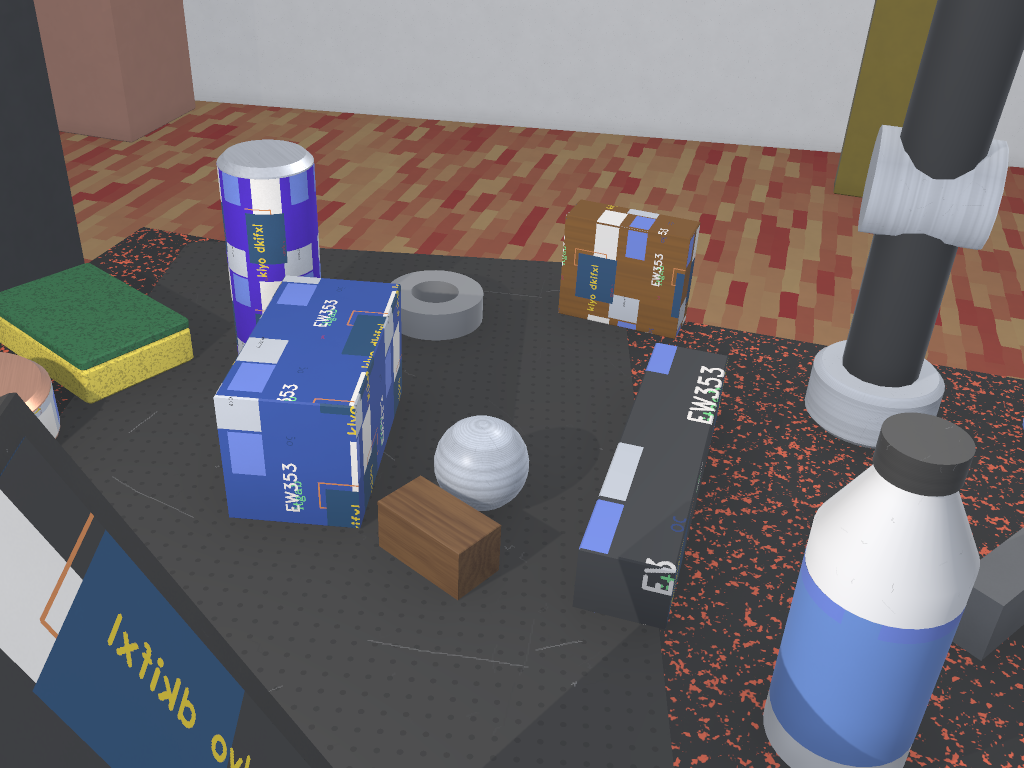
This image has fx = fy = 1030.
camera to the ball at pixel (482, 462) distance pls
roughly 0.499 m
Please tell me the depth of pixel (535, 353) as seen from the camera.
roughly 0.665 m
distance from camera to the box at pixel (651, 489)?
roughly 0.492 m
how far away is pixel (79, 726) from the camera in this shot
roughly 0.234 m
The bottle at pixel (876, 603) — depth?
roughly 0.348 m
Kindly provide the distance between the box at pixel (651, 489) and the ball at pixel (482, 462).
roughly 0.082 m
Which is farther out, pixel (190, 162) or pixel (688, 510)?
pixel (190, 162)
